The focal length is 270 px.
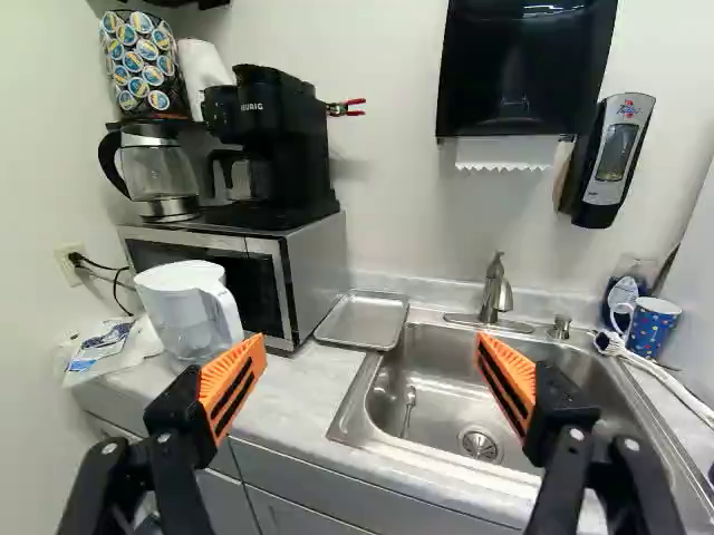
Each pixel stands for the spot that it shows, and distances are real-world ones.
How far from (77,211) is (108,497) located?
957 mm

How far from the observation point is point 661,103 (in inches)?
22.67

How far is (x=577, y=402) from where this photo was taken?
0.357 feet

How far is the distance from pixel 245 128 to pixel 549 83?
59.6 cm

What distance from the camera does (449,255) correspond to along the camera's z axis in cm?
87.3

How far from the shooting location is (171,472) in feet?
0.298

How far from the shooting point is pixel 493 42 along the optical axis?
0.476 m

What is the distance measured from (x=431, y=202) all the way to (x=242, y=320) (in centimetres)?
63.5

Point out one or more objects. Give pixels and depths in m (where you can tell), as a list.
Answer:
- microwave (280, 280): 0.583 m
- shallow metal tray (365, 319): 0.839 m
- handle (613, 320): 0.701 m
- faucet (497, 292)
- pitcher (191, 311): 0.506 m
- towel dispenser (524, 73): 0.480 m

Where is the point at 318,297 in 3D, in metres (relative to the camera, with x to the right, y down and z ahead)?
(-0.140, 0.053, 0.745)

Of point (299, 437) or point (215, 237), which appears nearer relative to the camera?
point (299, 437)

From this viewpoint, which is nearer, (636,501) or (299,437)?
(636,501)

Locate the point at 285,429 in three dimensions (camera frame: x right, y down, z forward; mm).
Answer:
(-159, 289, 504)

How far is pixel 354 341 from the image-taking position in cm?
72.0

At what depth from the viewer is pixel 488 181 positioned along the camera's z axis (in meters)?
0.757

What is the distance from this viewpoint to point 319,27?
0.721 meters

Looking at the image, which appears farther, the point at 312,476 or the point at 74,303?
the point at 74,303

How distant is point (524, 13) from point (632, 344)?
2.523 ft
